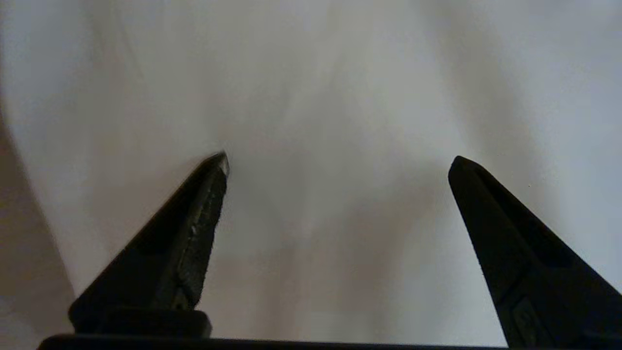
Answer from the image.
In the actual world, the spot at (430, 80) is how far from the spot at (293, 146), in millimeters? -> 66
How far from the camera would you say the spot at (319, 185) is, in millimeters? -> 137
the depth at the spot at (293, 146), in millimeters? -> 135
